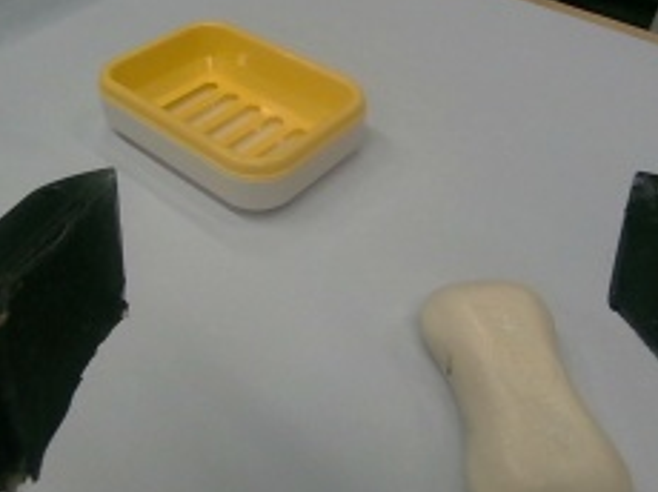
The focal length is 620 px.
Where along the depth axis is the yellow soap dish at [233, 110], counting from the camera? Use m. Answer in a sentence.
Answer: Seen from the camera, the yellow soap dish at [233, 110] lies at a depth of 0.351 m.
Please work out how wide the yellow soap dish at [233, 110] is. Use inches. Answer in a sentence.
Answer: The estimated width of the yellow soap dish at [233, 110] is 5.3 in.
